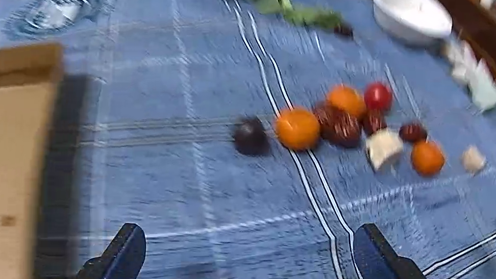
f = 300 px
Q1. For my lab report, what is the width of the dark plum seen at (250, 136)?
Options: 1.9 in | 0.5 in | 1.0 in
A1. 1.0 in

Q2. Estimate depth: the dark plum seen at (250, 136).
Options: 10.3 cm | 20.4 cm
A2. 20.4 cm

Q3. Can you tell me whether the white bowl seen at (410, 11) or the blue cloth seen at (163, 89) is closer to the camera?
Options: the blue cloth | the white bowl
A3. the blue cloth

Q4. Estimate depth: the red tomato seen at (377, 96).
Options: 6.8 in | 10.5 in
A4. 10.5 in

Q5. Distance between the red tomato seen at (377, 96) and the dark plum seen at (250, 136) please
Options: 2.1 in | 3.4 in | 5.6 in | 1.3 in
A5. 5.6 in

